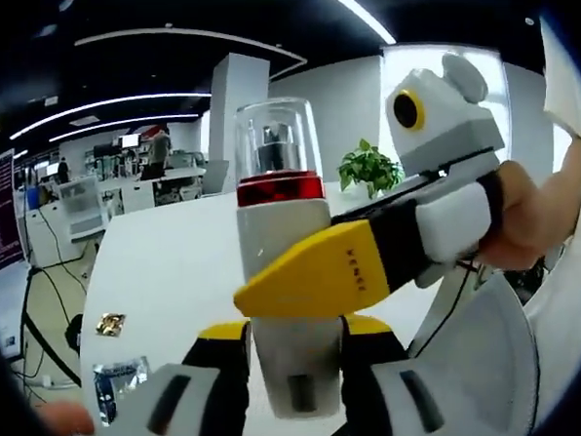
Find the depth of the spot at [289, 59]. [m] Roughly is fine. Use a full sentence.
The camera sees the spot at [289, 59] at a depth of 2.9 meters.
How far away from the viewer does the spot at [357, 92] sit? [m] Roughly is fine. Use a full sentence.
Along the camera's viewing axis, the spot at [357, 92] is 2.4 meters out.
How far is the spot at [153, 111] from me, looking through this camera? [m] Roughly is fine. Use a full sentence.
Relative to the camera, the spot at [153, 111] sits at a depth of 3.9 meters.
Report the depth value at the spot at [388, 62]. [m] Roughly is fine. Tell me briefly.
The scene depth at the spot at [388, 62] is 1.9 meters.
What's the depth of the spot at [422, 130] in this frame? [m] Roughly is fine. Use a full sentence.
Along the camera's viewing axis, the spot at [422, 130] is 0.1 meters out.
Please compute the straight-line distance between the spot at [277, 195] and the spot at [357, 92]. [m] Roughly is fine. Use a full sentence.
Measured point to point, the spot at [277, 195] and the spot at [357, 92] are 3.1 meters apart.
